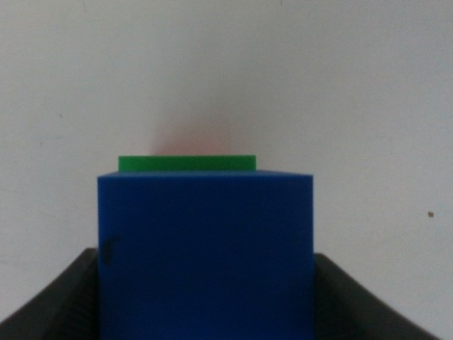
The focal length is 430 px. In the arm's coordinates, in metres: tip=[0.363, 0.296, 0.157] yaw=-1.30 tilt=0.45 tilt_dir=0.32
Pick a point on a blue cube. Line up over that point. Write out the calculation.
Blue cube: pixel (205, 253)
Going straight down, the gripper lands at: (198, 286)
Gap right in the image ≈ 0.001 m
Gap up in the image ≈ 0.010 m
Image right, in the arm's axes = (cos(yaw), sin(yaw)) = (cos(-1.30), sin(-1.30)) = (0.267, -0.964)
Image up, in the arm's axes = (-sin(yaw), cos(yaw)) = (0.964, 0.267)
Move = gap right * image right + gap up * image up = 0.001 * (0.267, -0.964) + 0.010 * (0.964, 0.267) = (0.010, 0.002) m
New position = tip + move = (0.363, 0.296) + (0.010, 0.002) = (0.373, 0.298) m
Length of the move = sqrt(0.010^2 + 0.002^2) = 0.010 m
Already lined up (within 0.02 m)? 0.010 < 0.02, so yes
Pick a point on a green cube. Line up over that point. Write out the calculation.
Green cube: pixel (186, 163)
Going straight down, the gripper lands at: (198, 286)
Gap right in the image ≈ -0.004 m
Gap up in the image ≈ 0.048 m
Image right, in the arm's axes = (cos(yaw), sin(yaw)) = (cos(-1.30), sin(-1.30)) = (0.267, -0.964)
Image up, in the arm's axes = (-sin(yaw), cos(yaw)) = (0.964, 0.267)
Move = gap right * image right + gap up * image up = -0.004 * (0.267, -0.964) + 0.048 * (0.964, 0.267) = (0.045, 0.017) m
New position = tip + move = (0.363, 0.296) + (0.045, 0.017) = (0.408, 0.313) m
Length of the move = sqrt(0.045^2 + 0.017^2) = 0.048 m
Already lined up (within 0.02 m)? 0.048 >= 0.02, so no
